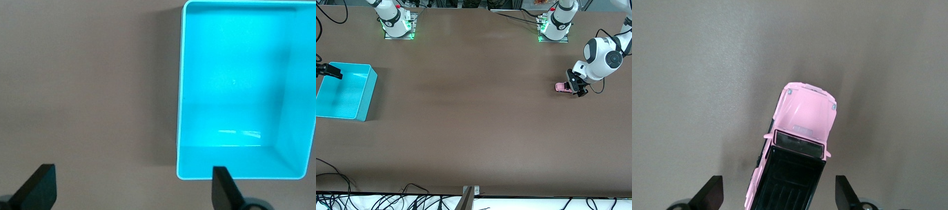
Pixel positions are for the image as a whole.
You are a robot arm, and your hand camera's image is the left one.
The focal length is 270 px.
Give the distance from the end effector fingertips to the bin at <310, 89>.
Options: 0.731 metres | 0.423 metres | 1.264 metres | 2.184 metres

0.423 metres

